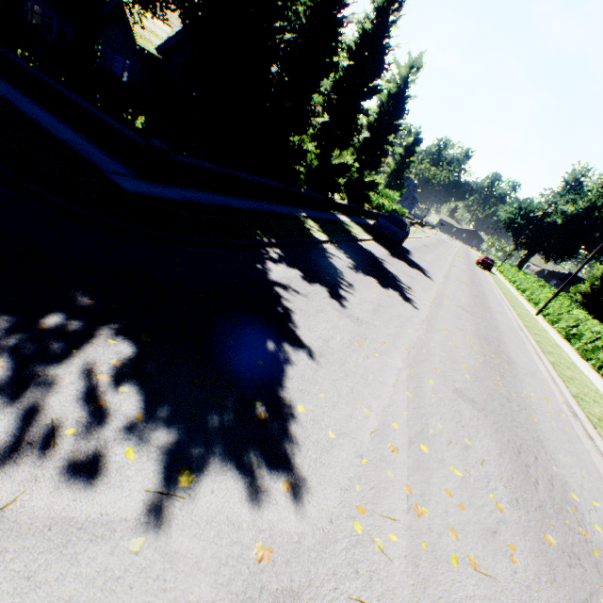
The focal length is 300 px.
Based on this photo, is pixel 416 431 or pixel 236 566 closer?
pixel 236 566

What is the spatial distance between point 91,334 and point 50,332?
1.08 feet

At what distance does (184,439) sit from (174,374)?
74 centimetres

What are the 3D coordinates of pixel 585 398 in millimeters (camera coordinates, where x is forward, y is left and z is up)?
(9188, -8656, -2943)

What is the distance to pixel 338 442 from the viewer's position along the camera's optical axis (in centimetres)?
335

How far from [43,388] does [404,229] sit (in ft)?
63.2

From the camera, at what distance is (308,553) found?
2.29 m

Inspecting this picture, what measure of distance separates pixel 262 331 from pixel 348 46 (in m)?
17.0

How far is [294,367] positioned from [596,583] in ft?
13.4

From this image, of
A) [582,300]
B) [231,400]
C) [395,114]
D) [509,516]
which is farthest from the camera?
[582,300]

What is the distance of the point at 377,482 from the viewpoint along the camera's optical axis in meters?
3.12

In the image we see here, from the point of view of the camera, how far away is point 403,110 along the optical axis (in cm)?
2041

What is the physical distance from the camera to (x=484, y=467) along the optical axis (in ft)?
13.7

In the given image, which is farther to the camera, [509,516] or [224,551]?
[509,516]

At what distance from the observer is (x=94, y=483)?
2051 mm

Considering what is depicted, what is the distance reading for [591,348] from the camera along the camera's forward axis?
14.7 m

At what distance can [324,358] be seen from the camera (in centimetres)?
465

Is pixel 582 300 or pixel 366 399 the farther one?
pixel 582 300

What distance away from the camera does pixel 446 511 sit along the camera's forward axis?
3217mm

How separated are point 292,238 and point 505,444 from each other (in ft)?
23.4

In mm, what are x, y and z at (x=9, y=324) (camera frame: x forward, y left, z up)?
(2752, 2662, -211)

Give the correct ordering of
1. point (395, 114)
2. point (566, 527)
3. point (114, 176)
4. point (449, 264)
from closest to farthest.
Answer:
point (566, 527) → point (114, 176) → point (395, 114) → point (449, 264)

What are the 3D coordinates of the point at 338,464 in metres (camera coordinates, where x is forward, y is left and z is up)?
(3.09, -0.38, -1.68)
